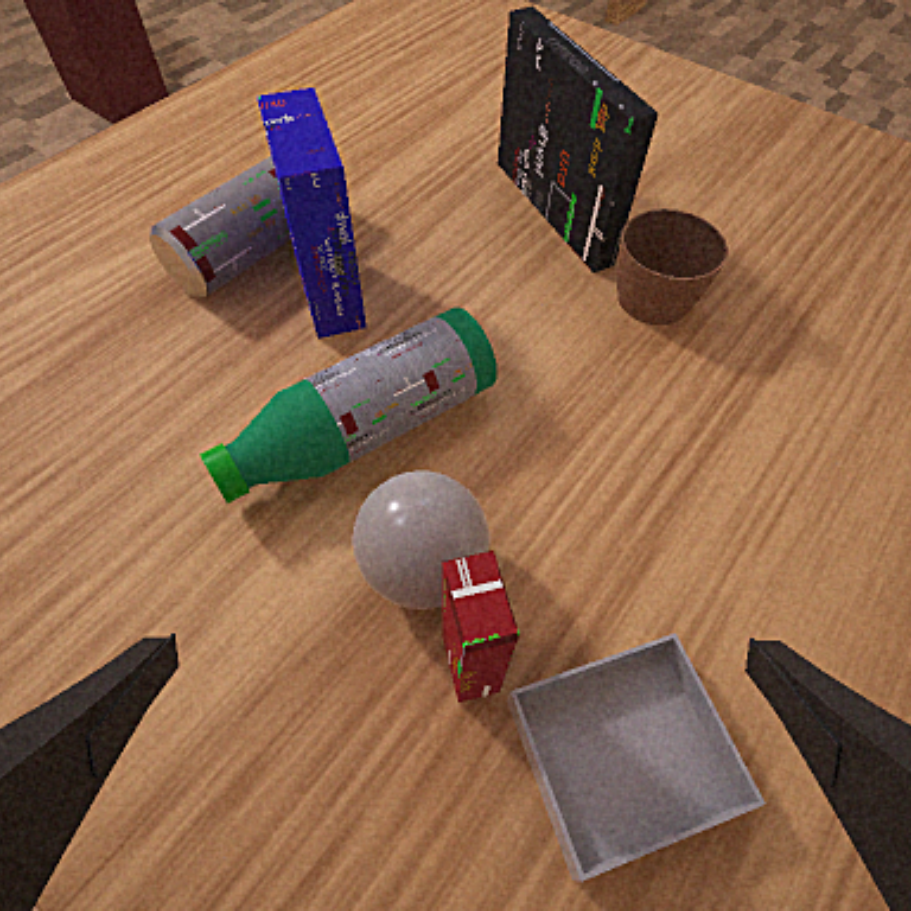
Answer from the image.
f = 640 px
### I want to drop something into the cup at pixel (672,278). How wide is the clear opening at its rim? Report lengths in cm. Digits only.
6.4

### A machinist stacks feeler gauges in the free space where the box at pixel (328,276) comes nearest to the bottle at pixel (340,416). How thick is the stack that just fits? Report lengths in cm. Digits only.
4.5

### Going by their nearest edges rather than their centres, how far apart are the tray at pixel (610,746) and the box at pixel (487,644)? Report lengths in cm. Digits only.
0.5

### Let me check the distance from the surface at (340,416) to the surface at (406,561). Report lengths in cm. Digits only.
9.4

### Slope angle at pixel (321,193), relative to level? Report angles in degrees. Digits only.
90

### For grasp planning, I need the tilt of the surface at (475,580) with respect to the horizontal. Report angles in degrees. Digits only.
0

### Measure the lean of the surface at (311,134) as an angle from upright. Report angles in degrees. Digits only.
90

